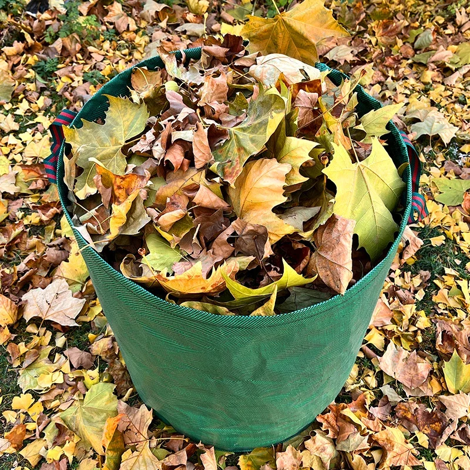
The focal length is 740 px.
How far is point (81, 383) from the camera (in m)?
1.691
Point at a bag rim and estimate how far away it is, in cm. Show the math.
Position in the image: (233, 318)
Opposite edges: (63, 209), (395, 250)
Size in the image = sqrt((395 - 63)**2 + (250 - 209)**2) = 335 px
Real size ~ 50.1 cm
Distance from the camera = focal length * real size / size in the image = 740 * 50.1 / 335 = 110.7 cm
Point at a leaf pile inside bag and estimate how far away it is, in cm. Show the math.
Position in the image: (236, 183)
Opposite edges: (67, 168), (398, 197)
Size in the image = sqrt((398 - 67)**2 + (197 - 168)**2) = 332 px
Real size ~ 54.0 cm
Distance from the camera = focal length * real size / size in the image = 740 * 54.0 / 332 = 120.4 cm
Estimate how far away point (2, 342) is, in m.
1.762
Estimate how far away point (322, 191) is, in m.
1.208
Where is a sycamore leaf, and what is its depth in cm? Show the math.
Position in the image: (366, 195)
Opposite edges: (341, 145), (380, 252)
Size in the image = sqrt((380 - 341)**2 + (252 - 145)**2) = 114 px
Real size ~ 18.5 cm
Distance from the camera = focal length * real size / size in the image = 740 * 18.5 / 114 = 120.1 cm
